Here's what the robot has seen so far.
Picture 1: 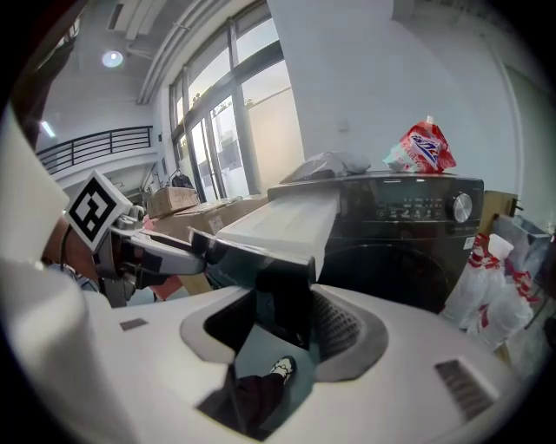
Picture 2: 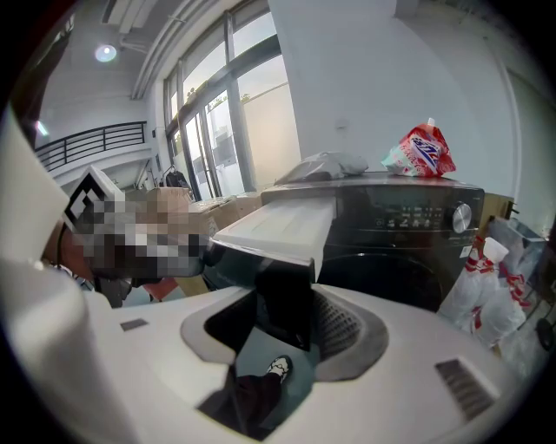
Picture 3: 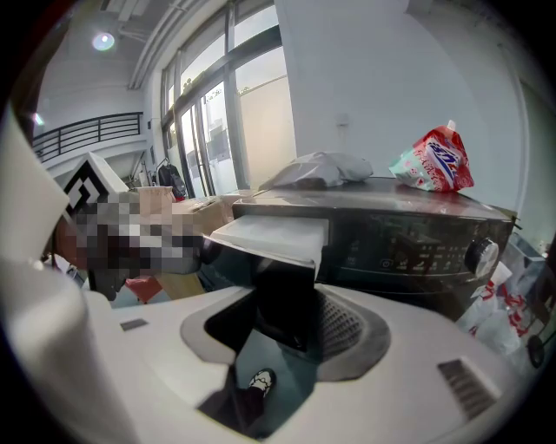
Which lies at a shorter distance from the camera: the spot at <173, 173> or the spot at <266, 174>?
spot at <266, 174>
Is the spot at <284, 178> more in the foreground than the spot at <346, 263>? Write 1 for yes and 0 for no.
0
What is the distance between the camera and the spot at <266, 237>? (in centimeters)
15
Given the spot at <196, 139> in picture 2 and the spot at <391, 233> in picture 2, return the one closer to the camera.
spot at <391, 233> in picture 2
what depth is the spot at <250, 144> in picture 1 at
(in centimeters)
169
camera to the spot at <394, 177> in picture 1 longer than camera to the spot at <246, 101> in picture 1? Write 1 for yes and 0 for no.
0
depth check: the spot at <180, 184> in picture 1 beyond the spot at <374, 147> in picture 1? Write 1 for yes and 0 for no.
1
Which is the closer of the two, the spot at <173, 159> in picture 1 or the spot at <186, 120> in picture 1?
spot at <186, 120> in picture 1
